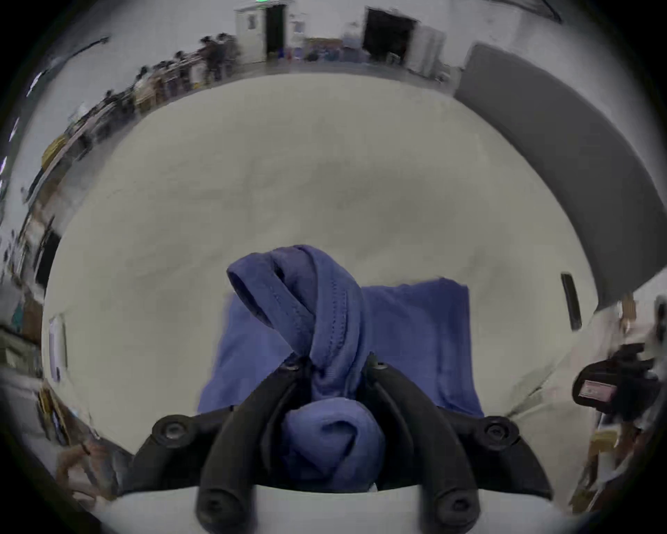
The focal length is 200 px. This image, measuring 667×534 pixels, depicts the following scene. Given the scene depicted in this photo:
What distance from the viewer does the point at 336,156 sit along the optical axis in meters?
0.35

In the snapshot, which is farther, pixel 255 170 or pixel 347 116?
pixel 347 116

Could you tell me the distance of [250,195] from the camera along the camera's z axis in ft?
0.95

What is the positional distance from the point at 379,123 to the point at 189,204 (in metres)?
0.50

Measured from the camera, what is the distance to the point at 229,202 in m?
0.28

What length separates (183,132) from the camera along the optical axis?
0.41 metres

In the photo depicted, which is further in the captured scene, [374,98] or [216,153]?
[374,98]

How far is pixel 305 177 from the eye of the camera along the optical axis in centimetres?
31.4

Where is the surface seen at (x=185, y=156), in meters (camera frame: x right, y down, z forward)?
(-0.364, -0.272, 0.344)

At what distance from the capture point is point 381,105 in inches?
20.43

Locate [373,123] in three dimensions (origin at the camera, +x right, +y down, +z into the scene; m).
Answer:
(0.107, -0.392, 0.438)

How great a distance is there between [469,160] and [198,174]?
26.36 inches

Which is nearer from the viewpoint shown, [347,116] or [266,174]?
[266,174]

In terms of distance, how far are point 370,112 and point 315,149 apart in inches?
11.94

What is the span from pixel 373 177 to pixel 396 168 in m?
0.06

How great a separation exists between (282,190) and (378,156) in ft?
0.70

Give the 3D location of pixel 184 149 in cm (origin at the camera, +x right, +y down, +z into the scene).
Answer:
(-38.9, -30.8, 35.9)

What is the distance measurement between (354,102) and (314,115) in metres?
0.20

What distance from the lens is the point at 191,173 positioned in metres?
0.32

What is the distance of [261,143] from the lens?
36.2 cm

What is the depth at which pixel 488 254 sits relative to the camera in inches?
11.01
